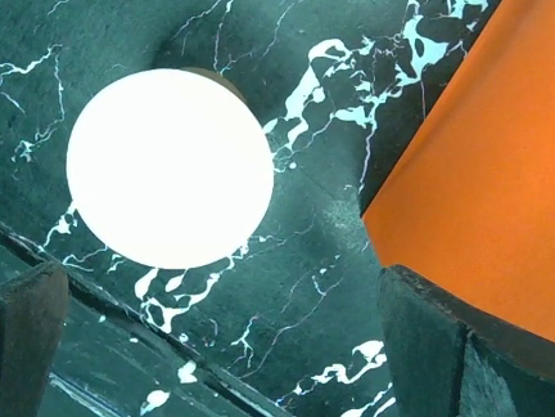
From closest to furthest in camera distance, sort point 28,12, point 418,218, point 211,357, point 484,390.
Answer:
point 484,390
point 418,218
point 28,12
point 211,357

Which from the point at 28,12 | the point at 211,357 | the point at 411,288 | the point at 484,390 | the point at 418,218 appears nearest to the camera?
the point at 484,390

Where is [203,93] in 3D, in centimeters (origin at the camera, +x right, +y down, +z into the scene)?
(-3.0, -4.6, 22.0)

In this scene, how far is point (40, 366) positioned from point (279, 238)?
0.229 meters

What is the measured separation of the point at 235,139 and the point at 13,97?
0.163 meters

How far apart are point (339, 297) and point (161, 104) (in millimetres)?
198

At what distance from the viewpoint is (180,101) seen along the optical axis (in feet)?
0.723

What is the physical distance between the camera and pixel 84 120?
22.0cm

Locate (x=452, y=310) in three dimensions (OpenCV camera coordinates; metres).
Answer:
(0.033, 0.020, 0.108)

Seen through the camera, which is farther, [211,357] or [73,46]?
[211,357]

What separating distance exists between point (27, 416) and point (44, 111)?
23.4 cm

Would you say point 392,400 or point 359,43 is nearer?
point 359,43

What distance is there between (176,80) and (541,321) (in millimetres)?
153

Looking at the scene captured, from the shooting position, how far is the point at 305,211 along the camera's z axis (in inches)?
13.51

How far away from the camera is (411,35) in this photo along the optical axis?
30.4 centimetres

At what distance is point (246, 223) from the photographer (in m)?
0.243

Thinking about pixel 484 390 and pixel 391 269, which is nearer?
pixel 484 390

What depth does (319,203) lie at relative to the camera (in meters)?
0.341

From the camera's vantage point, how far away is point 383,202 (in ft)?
1.060

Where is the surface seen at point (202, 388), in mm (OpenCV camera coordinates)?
(-55, 129, 399)

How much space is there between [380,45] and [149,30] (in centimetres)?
12.6

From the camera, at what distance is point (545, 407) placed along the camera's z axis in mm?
71

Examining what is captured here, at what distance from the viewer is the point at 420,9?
29.9cm
